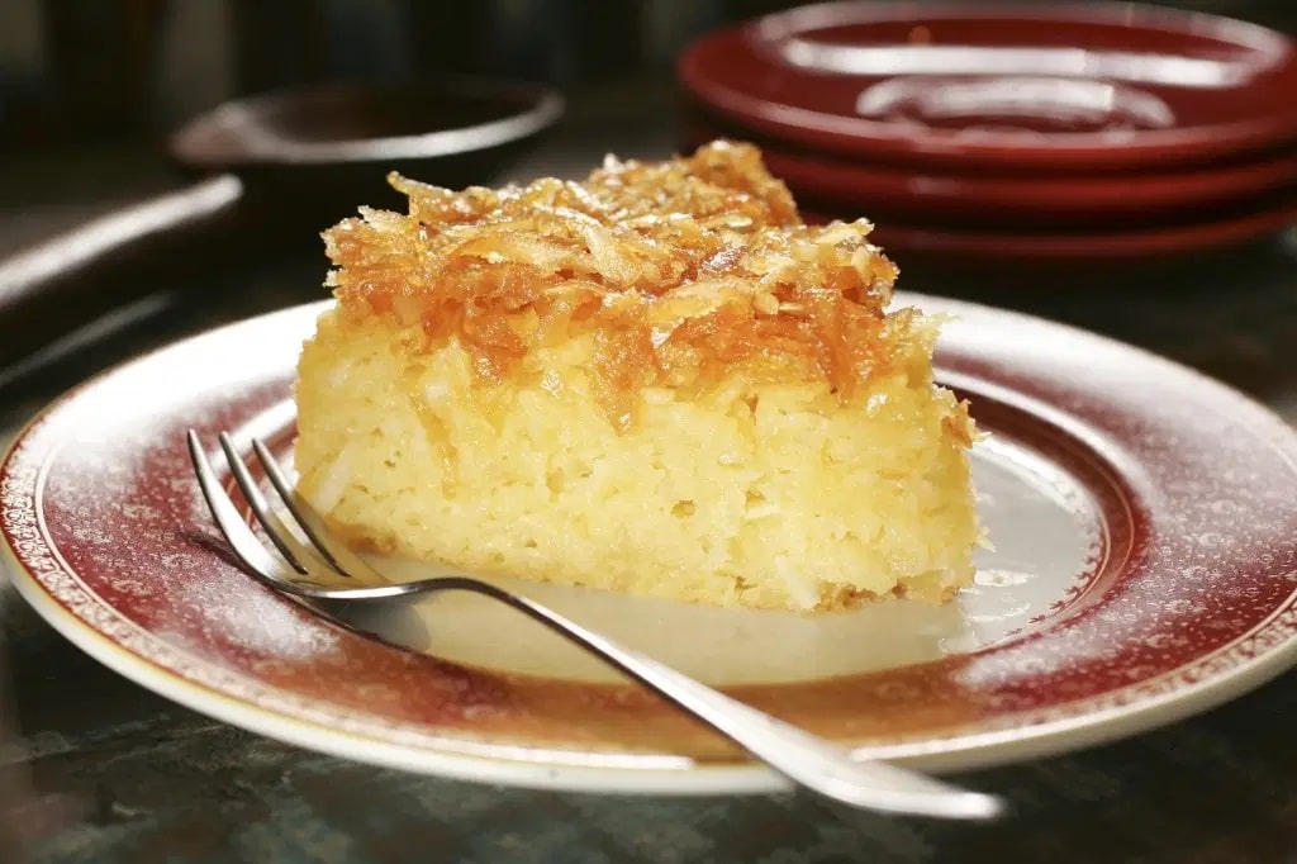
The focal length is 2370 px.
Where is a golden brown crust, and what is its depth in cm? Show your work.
Location: (631, 276)
Edges: (329, 251), (911, 318)
Span in pixels = sqrt((911 - 329)^2 + (318 - 251)^2) = 586 px
True span ≈ 10.9 cm
Distance = focal length * true span / span in pixels = 2370 * 10.9 / 586 = 44.1 cm
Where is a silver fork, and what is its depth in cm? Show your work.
Location: (655, 677)
Edges: (202, 488), (998, 812)
Span in pixels = sqrt((998 - 202)^2 + (812 - 488)^2) = 859 px
True span ≈ 12.9 cm
Distance = focal length * true span / span in pixels = 2370 * 12.9 / 859 = 35.6 cm
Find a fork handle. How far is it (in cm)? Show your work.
Location: (768, 730)
Edges: (449, 578), (993, 815)
Span in pixels = sqrt((993 - 449)^2 + (815 - 578)^2) = 593 px
True span ≈ 8.5 cm
Distance = focal length * true span / span in pixels = 2370 * 8.5 / 593 = 34.0 cm
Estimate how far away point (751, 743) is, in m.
0.343
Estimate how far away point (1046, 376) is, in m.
0.520
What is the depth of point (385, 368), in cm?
45.3
